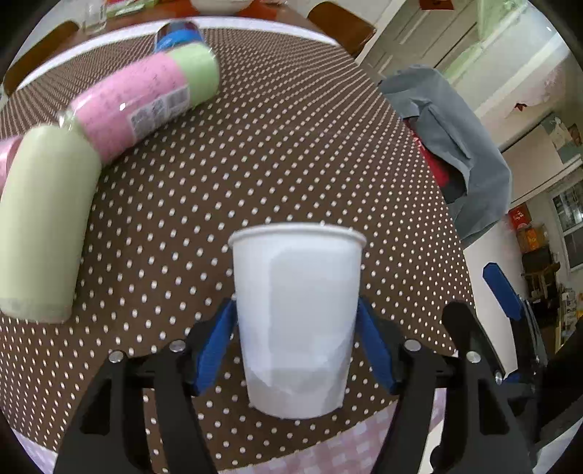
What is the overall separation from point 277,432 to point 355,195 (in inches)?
8.15

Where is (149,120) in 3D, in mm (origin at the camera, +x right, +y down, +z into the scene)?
(-107, -92, 123)

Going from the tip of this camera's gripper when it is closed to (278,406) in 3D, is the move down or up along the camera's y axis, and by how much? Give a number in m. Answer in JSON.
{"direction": "down", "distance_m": 0.045}

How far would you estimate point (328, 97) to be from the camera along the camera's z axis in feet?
0.81

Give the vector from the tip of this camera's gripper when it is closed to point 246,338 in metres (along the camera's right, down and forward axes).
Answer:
(-0.021, 0.009, -0.034)

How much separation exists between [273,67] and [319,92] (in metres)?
0.08

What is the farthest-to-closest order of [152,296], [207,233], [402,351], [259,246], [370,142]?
[370,142], [207,233], [152,296], [259,246], [402,351]

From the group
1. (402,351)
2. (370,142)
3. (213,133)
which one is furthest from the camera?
(370,142)

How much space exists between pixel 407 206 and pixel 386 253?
7.3 cm

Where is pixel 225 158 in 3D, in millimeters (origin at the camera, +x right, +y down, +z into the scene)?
(-55, -71, 169)

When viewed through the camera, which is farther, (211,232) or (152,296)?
(211,232)

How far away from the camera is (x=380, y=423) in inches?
5.34

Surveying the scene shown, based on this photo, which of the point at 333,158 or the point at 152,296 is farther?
the point at 333,158

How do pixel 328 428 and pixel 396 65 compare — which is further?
pixel 396 65

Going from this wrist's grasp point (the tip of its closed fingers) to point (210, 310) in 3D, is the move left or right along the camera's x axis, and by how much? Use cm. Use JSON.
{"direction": "left", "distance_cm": 5.2}

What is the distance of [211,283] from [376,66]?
2.43m

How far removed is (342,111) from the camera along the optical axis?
9.65 inches

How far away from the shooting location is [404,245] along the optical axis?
0.20 m

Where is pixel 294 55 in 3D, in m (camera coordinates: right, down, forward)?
(0.003, -0.308, 0.272)

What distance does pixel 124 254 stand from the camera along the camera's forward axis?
121 millimetres

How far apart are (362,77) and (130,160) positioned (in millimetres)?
400

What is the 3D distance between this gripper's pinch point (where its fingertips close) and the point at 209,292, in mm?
53

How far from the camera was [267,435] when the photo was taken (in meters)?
0.11

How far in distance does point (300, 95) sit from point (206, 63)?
134mm

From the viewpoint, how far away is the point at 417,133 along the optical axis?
1.544ft

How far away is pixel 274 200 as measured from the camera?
0.17 m

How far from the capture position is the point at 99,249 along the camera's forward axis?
0.11 m
